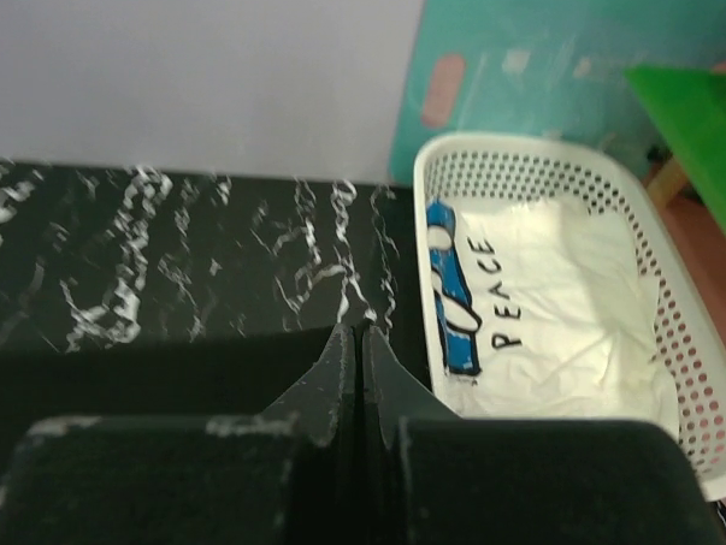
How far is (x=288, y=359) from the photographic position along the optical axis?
41.3 centimetres

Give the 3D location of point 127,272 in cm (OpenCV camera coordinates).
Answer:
(-22.3, 0.0, 44.4)

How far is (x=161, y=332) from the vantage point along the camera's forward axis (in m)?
0.413

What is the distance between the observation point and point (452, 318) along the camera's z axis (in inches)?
16.70

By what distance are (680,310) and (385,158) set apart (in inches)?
12.67

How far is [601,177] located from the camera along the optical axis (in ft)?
1.640

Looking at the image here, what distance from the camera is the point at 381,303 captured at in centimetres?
45.9

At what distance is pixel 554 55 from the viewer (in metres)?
0.428

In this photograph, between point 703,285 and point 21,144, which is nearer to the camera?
point 703,285

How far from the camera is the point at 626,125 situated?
1.620 ft

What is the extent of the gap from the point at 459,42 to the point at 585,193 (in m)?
0.221

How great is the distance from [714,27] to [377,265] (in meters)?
0.367

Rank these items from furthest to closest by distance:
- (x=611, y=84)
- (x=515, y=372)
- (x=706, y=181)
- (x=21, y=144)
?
(x=21, y=144) > (x=611, y=84) > (x=515, y=372) > (x=706, y=181)

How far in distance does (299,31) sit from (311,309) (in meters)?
0.247

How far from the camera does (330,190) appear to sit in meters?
0.540

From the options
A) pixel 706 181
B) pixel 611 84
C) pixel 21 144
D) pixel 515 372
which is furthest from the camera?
pixel 21 144

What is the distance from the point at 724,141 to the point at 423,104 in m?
0.251

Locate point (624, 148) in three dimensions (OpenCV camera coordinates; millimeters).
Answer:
(290, -137, 518)

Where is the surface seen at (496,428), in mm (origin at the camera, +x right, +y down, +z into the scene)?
(10, 12, 36)

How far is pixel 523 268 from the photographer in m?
0.475

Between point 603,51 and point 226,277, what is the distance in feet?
1.337

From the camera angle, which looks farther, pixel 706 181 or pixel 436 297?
pixel 436 297

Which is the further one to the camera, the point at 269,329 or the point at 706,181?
the point at 269,329
